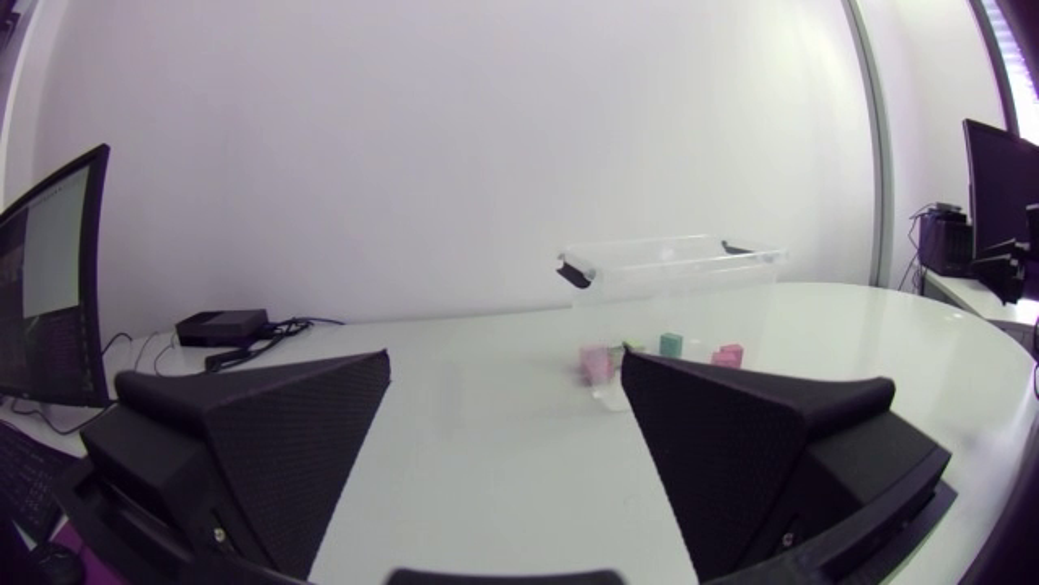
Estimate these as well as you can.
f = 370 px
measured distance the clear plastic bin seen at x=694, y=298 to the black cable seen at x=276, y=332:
820 millimeters
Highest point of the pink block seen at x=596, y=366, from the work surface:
76 millimeters
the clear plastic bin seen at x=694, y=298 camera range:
371 millimeters
